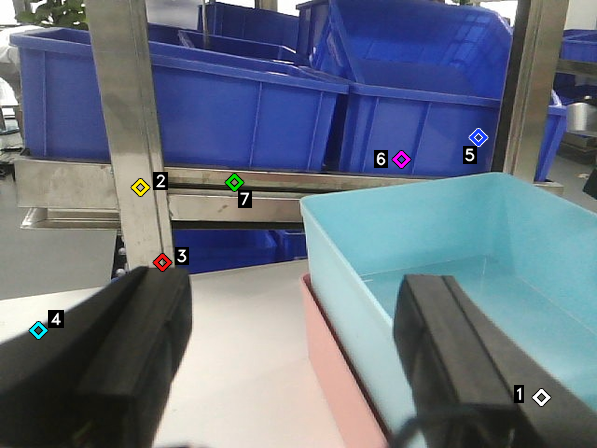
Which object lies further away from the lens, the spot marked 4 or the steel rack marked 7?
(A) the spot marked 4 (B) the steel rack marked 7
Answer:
(B)
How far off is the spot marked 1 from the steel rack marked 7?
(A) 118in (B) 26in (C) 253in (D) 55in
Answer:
(B)
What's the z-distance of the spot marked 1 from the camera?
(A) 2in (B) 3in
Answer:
(B)
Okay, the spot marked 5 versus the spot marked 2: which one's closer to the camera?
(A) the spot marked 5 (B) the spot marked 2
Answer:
(B)
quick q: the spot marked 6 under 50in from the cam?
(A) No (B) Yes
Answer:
(B)
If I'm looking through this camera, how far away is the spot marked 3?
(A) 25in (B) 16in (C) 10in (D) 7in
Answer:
(A)
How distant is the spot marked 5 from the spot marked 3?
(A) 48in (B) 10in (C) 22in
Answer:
(C)
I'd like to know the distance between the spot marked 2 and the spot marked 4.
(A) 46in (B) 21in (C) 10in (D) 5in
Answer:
(B)
